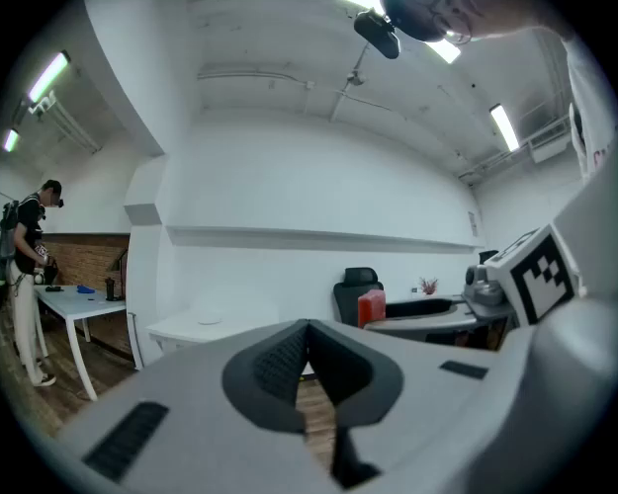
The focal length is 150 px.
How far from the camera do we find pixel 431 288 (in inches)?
60.08

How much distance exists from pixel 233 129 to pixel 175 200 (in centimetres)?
97.0

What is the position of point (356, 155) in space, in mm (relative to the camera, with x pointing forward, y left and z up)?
(1580, -568, 1101)

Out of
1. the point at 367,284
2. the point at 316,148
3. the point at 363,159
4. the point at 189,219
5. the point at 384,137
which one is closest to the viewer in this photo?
the point at 189,219

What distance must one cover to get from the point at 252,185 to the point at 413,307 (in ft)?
4.591

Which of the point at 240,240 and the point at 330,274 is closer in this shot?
the point at 240,240

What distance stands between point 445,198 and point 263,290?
306.7cm

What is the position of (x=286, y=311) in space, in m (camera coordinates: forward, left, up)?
(1.266, 0.204, -0.581)

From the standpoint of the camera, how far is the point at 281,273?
131.6 cm

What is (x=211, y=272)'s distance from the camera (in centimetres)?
117.5

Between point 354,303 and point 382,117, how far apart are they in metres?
2.367

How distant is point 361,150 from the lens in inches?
63.79

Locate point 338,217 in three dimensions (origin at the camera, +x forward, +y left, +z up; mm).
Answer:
(1365, -278, 274)

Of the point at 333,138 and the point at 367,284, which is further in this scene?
the point at 333,138

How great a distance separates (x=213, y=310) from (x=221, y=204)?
931 millimetres

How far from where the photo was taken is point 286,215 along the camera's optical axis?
125.4 cm

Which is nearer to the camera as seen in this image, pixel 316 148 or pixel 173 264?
pixel 173 264

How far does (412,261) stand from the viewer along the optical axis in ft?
5.534

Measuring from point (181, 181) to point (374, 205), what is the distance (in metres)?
1.950

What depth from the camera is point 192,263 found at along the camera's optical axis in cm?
114.5

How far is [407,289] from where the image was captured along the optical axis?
1600mm

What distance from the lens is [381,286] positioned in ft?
4.520

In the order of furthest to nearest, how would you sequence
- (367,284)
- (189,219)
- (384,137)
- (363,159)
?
1. (384,137)
2. (363,159)
3. (367,284)
4. (189,219)
